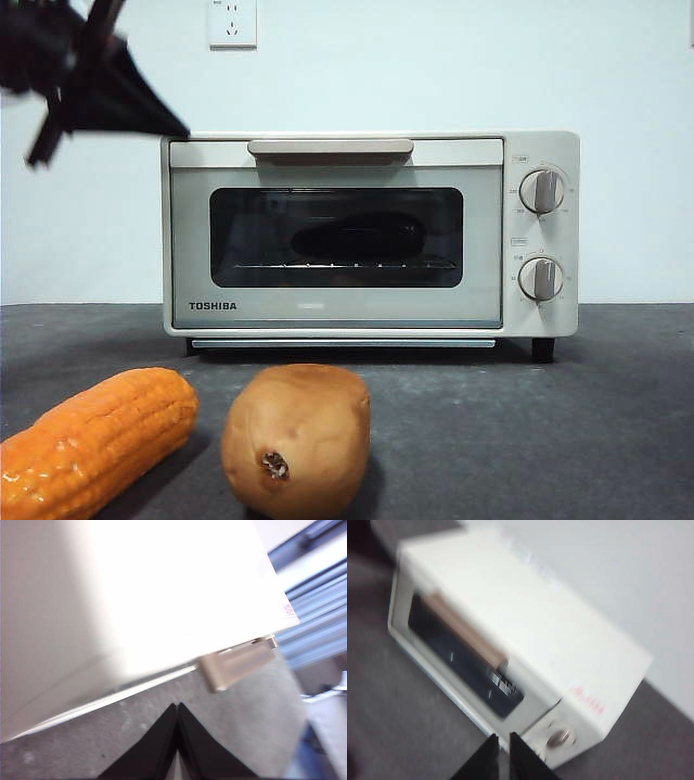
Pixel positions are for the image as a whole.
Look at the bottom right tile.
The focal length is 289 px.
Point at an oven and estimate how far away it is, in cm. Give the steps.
Pixel: (549, 635)
Edges: (397, 550), (610, 729)
Size in the image = sqrt((610 - 397)^2 + (729 - 550)^2) = 278 px
True size: about 34.9 cm
Distance = focal length * true size / size in the image = 289 * 34.9 / 278 = 36.3 cm
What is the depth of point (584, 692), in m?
0.353
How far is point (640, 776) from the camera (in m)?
0.583
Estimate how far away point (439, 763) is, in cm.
44.1
